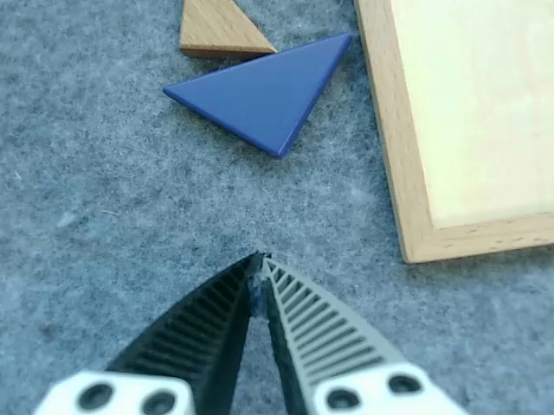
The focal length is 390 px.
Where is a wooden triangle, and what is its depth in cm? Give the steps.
Location: (217, 29)
Endpoints: (180, 28), (260, 30)
Size in pixels = √((260 − 180)² + (30 − 28)²) = 80 px
Real size ≈ 2.7 cm
Distance from the camera = focal length × real size / size in pixels = 390 × 2.7 / 80 = 13.2 cm
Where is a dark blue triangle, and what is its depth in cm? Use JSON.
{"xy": [264, 94], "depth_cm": 12.7}
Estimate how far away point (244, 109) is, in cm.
12.8
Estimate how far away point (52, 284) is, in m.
0.141
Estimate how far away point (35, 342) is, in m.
0.140
